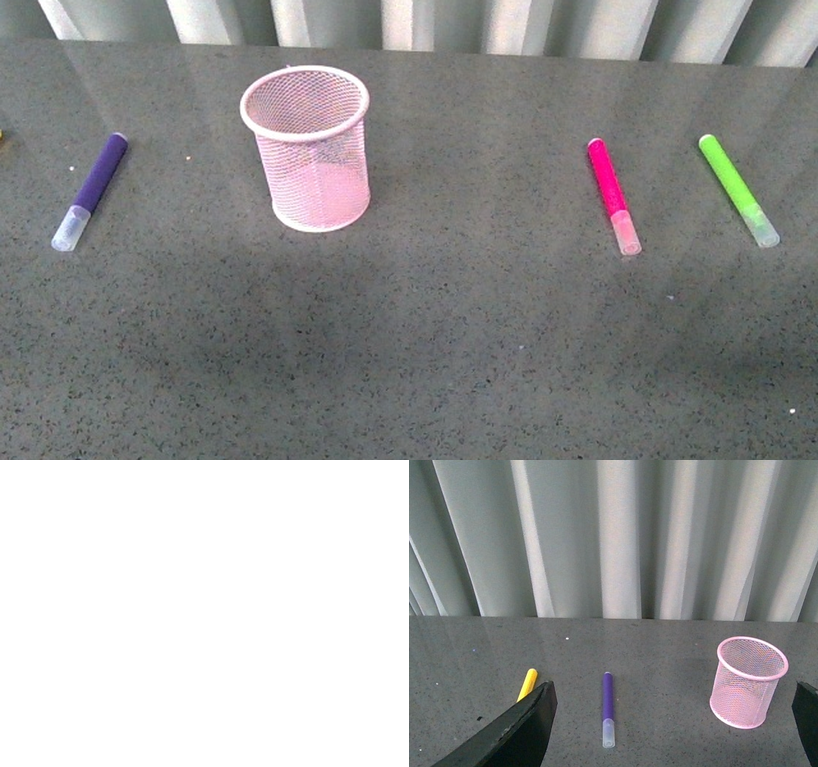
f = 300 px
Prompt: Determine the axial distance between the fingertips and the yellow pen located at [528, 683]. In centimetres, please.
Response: 27.4 centimeters

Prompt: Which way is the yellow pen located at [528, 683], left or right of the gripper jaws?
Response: left

